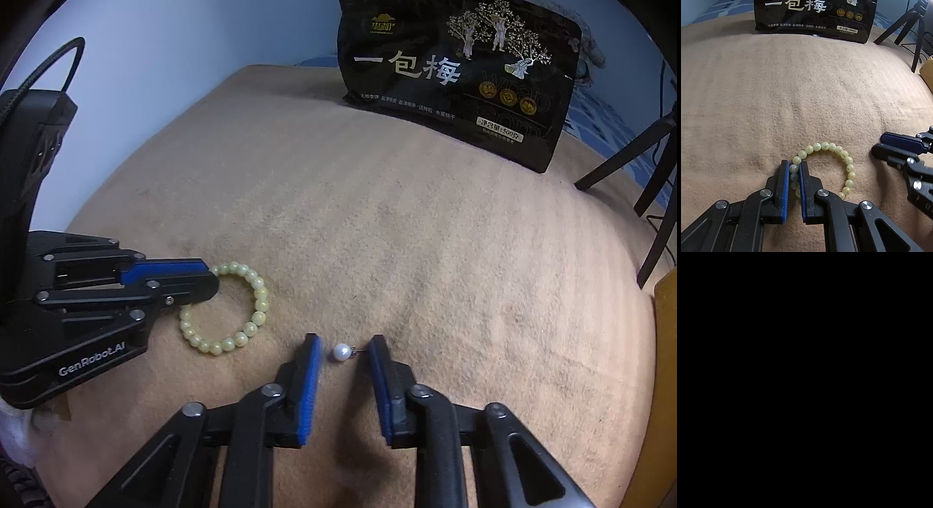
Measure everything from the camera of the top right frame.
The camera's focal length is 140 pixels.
What distance separates the tan blanket seen at x=745, y=98 from the camera? (Unit: cm) Tell me briefly. Around 14.2 centimetres.
How much distance separates the camera from point x=728, y=209? (Unit: cm) Tell me briefly. Maybe 5.7 centimetres.
i need the depth for point x=858, y=185
(Unit: cm) Tell me briefly. I'd say 12.0 centimetres.
Of point x=771, y=62 and point x=820, y=198, which is a longer way from the camera? Tell me briefly. Point x=771, y=62 is further away.
I want to know how far point x=771, y=62 is from the tan blanket seen at x=745, y=98. (Unit: cm) Tell me briefly. Looks like 6.8 centimetres.
What distance is point x=804, y=129 from the camera at? (Unit: cm) Tell me briefly. About 13.8 centimetres from the camera.
What is the distance between the camera and point x=850, y=58? (Unit: cm) Tell me briefly. Maybe 21.3 centimetres.
What distance is point x=856, y=57 from the camera at? (Unit: cm) Tell me briefly. Its depth is about 21.9 centimetres.
